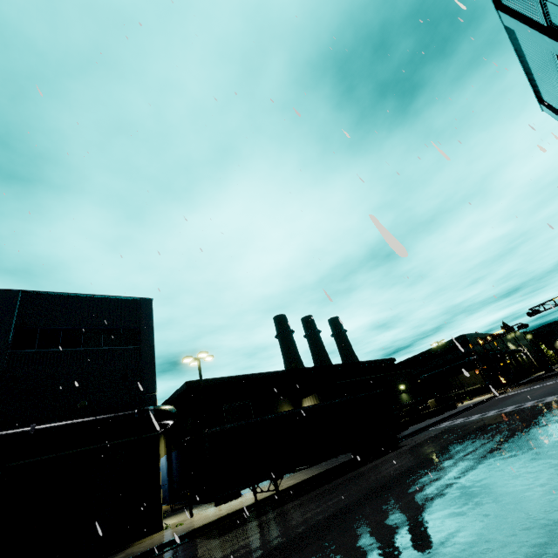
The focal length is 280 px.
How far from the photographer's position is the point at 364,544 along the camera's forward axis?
21.7 ft

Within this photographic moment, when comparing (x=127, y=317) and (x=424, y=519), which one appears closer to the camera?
(x=424, y=519)

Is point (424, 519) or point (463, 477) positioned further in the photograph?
point (463, 477)

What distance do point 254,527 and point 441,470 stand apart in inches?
305

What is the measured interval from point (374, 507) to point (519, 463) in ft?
15.6

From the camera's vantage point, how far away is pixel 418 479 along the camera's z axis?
10508 mm

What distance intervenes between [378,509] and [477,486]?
293 centimetres

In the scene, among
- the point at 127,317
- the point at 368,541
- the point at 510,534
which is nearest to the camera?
the point at 510,534

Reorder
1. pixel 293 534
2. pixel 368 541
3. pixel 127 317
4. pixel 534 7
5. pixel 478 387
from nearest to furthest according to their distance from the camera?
pixel 368 541 → pixel 293 534 → pixel 534 7 → pixel 127 317 → pixel 478 387

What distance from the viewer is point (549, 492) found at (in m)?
6.25

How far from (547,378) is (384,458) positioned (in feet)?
130

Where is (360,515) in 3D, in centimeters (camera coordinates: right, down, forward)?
(253, 734, 865)

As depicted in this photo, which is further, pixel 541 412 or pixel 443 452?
pixel 541 412

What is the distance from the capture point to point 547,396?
74.2 ft

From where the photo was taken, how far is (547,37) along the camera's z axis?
10.3 meters

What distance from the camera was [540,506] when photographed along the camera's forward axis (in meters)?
5.78

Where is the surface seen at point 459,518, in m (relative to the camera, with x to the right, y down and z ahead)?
(4.12, 5.48, 6.39)

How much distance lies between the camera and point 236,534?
1109 cm

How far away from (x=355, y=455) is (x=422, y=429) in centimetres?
996

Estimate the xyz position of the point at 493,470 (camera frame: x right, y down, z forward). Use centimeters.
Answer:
(684, 612, 892)

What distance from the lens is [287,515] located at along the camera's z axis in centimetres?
1142

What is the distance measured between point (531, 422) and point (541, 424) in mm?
1389

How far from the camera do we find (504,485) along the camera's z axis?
24.5 feet
